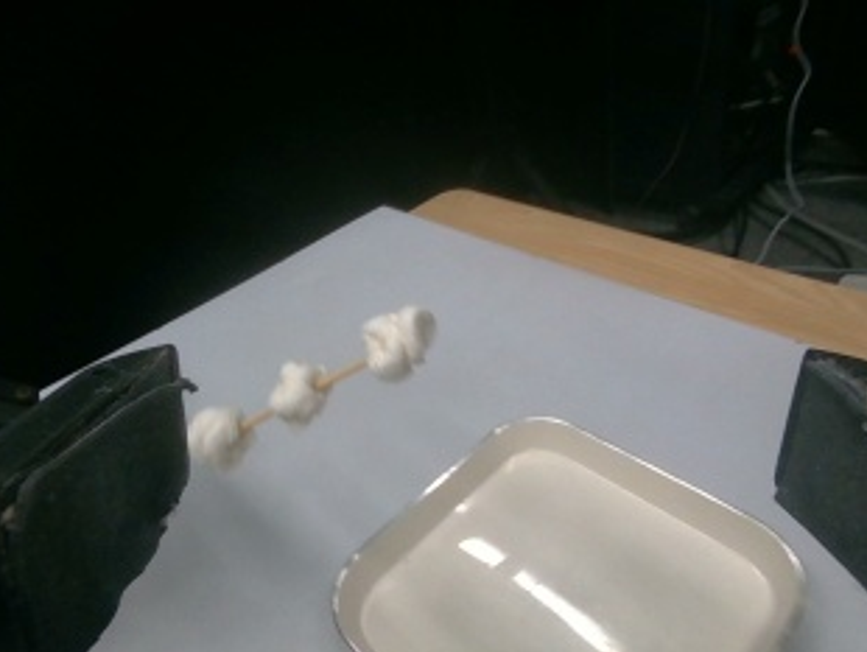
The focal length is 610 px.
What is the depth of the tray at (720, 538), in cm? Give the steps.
Real size: about 17.4 cm
Opposite edges: (364, 544), (784, 544)
Size in the image = 784 - 364 = 420 px
Distance from the camera = focal length * real size / size in the image = 610 * 17.4 / 420 = 25.3 cm
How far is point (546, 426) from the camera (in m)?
0.314
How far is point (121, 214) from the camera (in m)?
0.811
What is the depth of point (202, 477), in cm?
35.8
